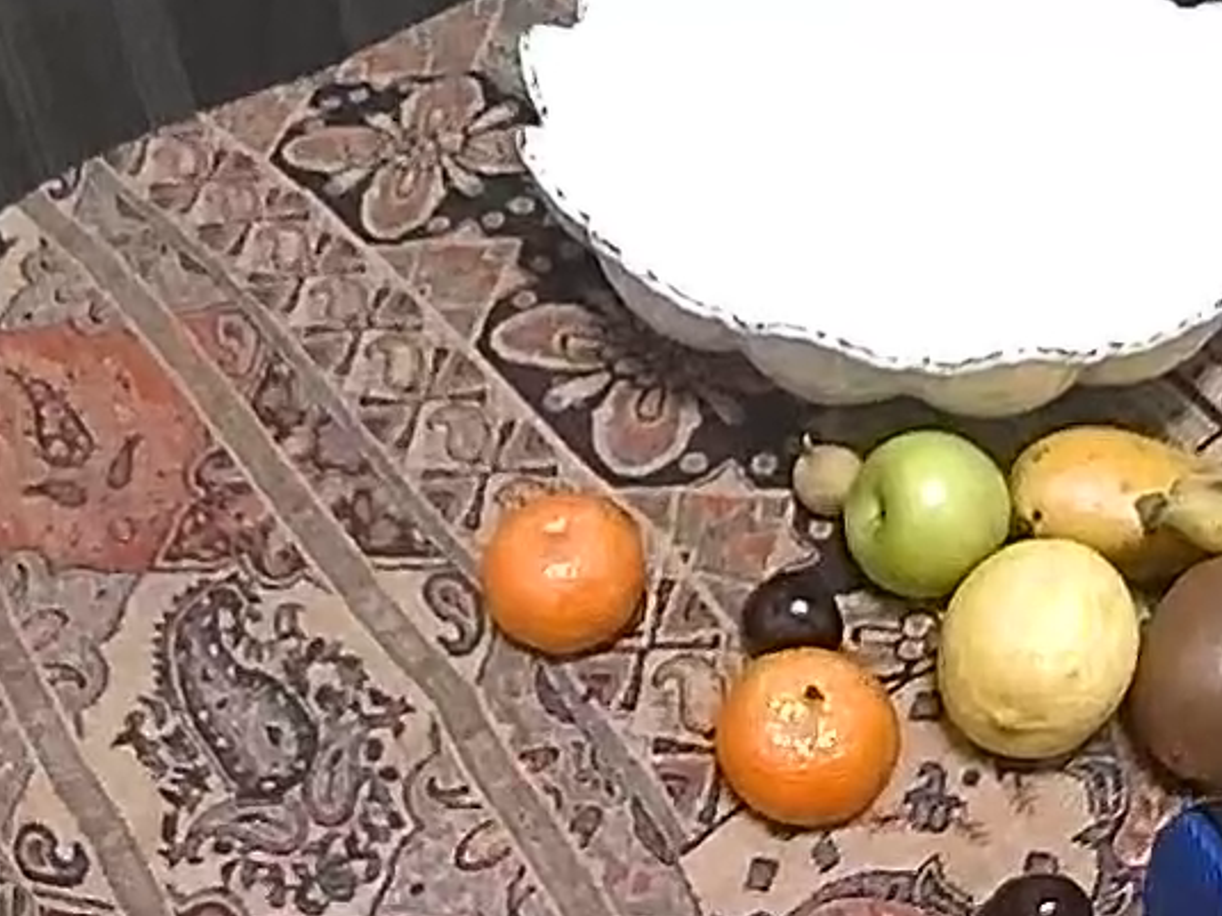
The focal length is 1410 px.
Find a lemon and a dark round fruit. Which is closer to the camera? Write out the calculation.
Lemon: at (1035, 633), depth ~ 33.9 cm
Dark round fruit: at (793, 613), depth ~ 38.7 cm
Comparison: 33.9 < 38.7
Closer to the camera: lemon
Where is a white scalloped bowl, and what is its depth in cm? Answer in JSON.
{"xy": [946, 161], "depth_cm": 53.6}
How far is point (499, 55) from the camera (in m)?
0.610
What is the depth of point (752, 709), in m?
0.351
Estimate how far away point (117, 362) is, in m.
0.495
